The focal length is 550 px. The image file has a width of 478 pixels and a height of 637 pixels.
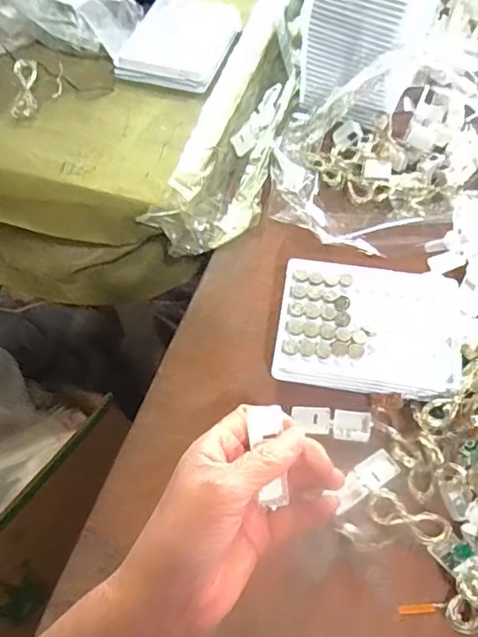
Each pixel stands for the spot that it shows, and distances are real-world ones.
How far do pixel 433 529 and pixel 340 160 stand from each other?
0.35m

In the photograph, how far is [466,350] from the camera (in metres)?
0.38

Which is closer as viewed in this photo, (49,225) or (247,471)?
(247,471)

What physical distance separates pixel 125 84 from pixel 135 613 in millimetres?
504

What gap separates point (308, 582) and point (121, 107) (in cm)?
45.5

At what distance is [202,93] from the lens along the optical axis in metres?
0.56

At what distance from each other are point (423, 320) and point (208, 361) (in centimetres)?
16.6

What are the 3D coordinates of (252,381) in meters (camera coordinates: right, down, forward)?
(0.010, 0.048, 0.415)

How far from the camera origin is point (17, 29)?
1.988ft

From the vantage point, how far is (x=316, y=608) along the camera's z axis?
31.6 cm

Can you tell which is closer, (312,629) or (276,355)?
(312,629)

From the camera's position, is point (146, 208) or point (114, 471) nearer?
point (114, 471)

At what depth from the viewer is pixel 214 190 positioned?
0.52 metres

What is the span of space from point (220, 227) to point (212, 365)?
13.7 cm

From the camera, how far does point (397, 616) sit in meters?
0.31

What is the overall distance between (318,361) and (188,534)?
0.17 metres

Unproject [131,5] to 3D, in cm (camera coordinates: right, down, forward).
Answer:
(-11.4, -33.2, 61.0)

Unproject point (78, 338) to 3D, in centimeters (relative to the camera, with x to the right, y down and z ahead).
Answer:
(-26.0, 3.4, 90.3)

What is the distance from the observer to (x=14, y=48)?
0.61 meters

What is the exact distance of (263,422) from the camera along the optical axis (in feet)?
0.98

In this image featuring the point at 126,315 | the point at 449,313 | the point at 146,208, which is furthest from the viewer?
the point at 126,315

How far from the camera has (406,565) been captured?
32.6 cm

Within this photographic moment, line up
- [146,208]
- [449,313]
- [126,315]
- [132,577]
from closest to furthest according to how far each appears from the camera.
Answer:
[132,577] < [449,313] < [146,208] < [126,315]
